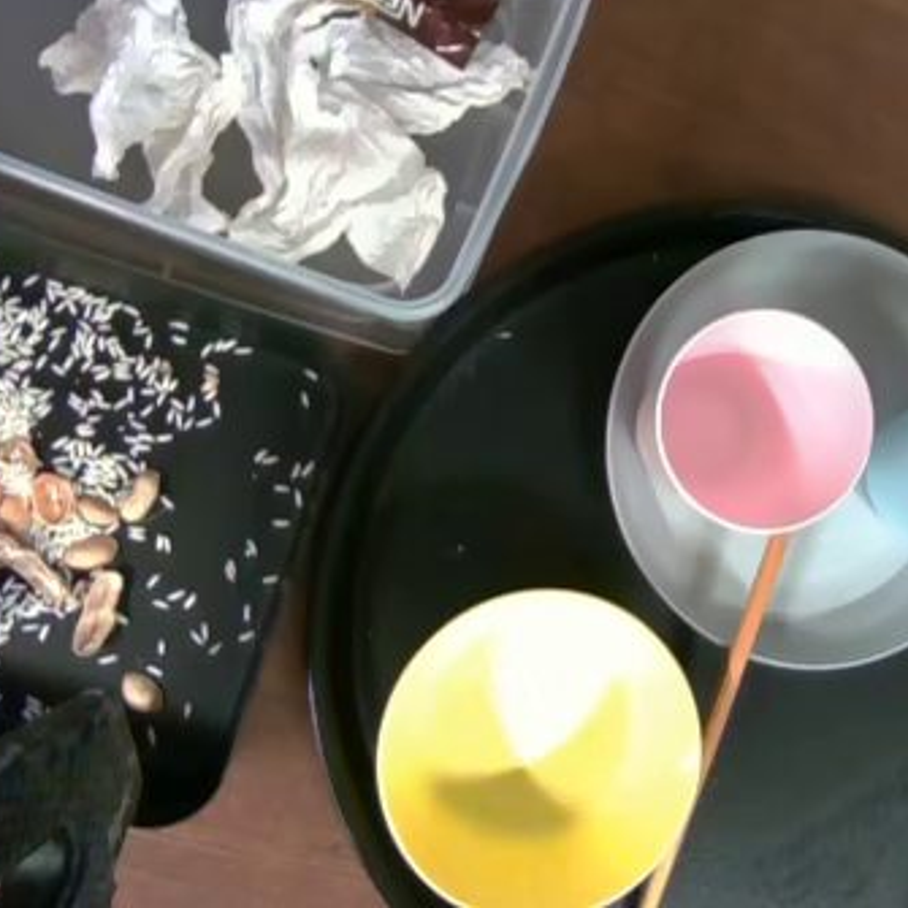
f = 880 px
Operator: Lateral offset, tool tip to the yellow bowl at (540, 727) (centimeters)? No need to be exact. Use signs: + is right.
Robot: -1
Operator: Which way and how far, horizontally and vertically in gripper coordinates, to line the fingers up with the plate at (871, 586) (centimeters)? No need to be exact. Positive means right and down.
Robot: [13, 17]
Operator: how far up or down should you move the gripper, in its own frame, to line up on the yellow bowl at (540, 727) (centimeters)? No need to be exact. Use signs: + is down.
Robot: 20
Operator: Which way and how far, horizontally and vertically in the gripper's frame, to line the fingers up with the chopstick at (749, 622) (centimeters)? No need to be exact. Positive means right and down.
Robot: [7, 16]
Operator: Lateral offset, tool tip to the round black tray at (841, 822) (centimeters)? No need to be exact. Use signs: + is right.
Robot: 12
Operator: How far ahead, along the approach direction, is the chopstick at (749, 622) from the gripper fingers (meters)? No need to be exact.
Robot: 0.21
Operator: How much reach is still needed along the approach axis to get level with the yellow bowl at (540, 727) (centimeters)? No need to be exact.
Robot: 20
